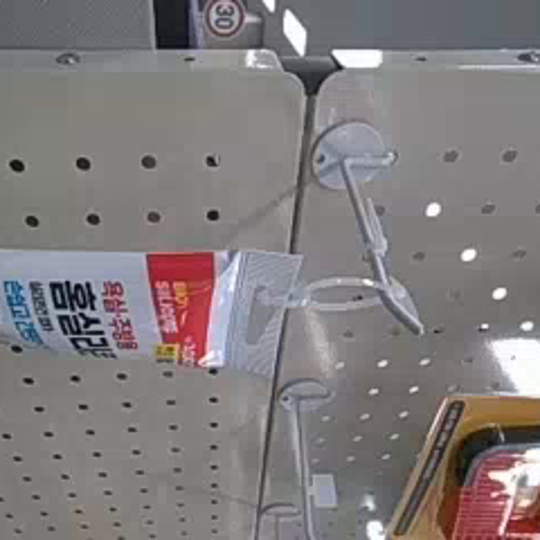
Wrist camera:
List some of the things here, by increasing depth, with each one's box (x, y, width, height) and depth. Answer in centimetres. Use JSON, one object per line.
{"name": "white metal hook", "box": [313, 122, 112, 213], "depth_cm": 21.9}
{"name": "white metal hook", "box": [279, 380, 54, 160], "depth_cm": 33.1}

